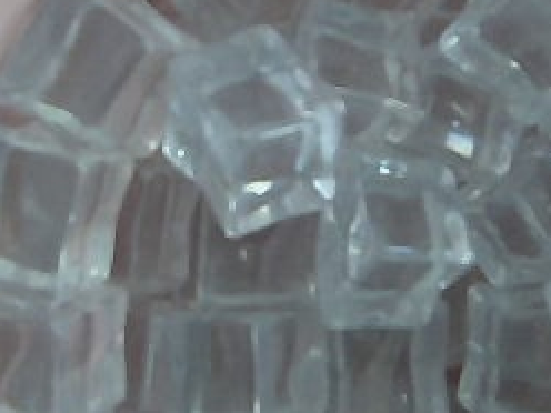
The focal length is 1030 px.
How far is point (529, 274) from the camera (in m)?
0.181
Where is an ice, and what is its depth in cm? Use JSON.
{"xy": [256, 125], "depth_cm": 16.6}
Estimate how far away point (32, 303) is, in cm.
15.9
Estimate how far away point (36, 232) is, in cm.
15.8
